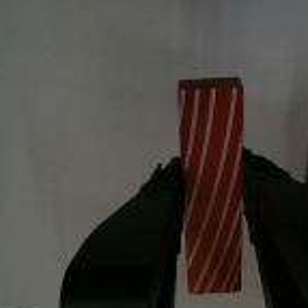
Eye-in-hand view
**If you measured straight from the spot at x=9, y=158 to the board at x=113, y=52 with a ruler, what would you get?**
The real-world distance between the spot at x=9, y=158 and the board at x=113, y=52 is approximately 4.8 inches.

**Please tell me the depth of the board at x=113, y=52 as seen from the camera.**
Relative to the camera, the board at x=113, y=52 sits at a depth of 9.6 inches.

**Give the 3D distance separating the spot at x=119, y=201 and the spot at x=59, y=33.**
From the spot at x=119, y=201 to the spot at x=59, y=33 it is 4.2 inches.

